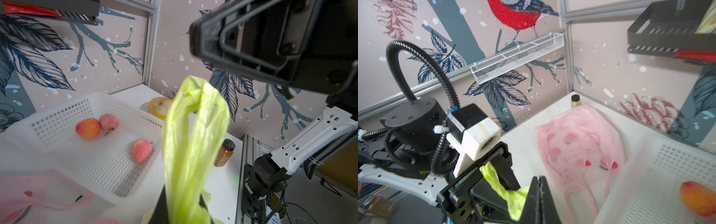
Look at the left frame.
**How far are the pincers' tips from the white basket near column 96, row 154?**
about 406 millimetres

